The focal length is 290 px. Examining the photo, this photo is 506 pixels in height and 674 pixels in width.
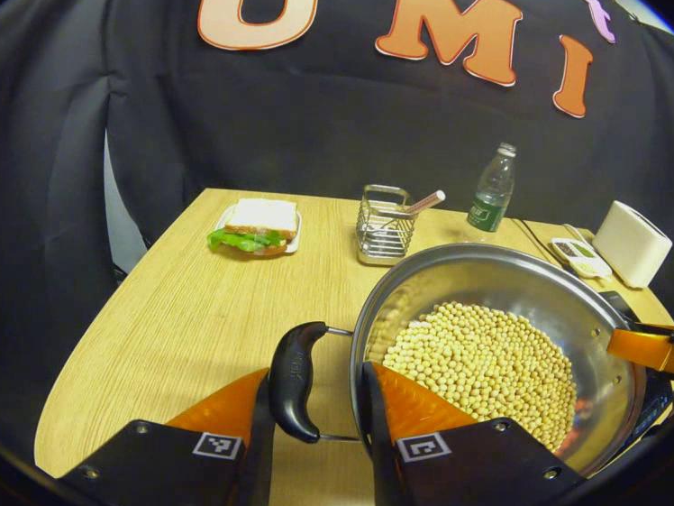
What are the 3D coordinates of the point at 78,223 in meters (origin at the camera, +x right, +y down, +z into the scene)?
(-0.581, -0.063, 0.453)

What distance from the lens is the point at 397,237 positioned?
1.473 ft

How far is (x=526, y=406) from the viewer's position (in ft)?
0.55

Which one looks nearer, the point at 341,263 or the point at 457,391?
the point at 457,391

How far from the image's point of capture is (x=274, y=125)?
0.60 meters

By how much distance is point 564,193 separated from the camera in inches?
23.69

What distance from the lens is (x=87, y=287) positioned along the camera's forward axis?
517mm

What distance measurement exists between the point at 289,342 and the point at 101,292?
28.46 inches

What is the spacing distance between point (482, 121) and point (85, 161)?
95.5 centimetres

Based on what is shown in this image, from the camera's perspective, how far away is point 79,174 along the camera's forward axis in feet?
1.38

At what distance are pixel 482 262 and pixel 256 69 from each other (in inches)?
24.21

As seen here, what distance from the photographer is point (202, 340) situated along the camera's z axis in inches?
10.19

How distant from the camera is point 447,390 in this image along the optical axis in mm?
194

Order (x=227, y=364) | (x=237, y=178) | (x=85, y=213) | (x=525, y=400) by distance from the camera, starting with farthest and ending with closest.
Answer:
(x=237, y=178), (x=85, y=213), (x=227, y=364), (x=525, y=400)

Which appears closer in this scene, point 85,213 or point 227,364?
point 227,364

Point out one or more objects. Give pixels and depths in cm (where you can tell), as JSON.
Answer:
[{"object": "plate", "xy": [294, 242], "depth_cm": 43.3}, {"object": "steel pot", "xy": [463, 274], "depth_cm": 26.9}, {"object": "wooden table", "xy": [174, 327], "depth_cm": 26.4}, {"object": "wire basket", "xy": [383, 226]}]

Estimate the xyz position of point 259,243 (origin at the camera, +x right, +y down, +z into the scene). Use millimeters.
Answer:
(-106, -13, 382)

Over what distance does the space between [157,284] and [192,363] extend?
0.14 metres
